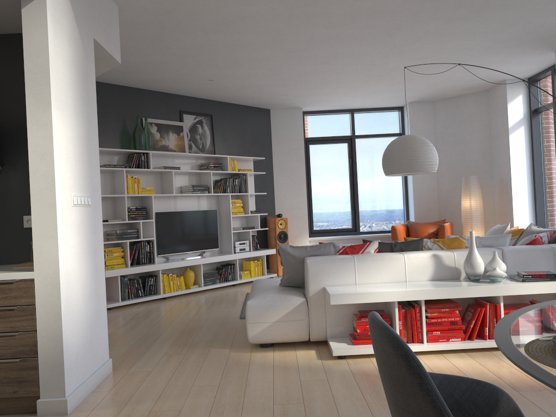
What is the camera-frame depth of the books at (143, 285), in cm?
655.7
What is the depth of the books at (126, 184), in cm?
647.7
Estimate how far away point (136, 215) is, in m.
6.595
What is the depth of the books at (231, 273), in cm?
764.2
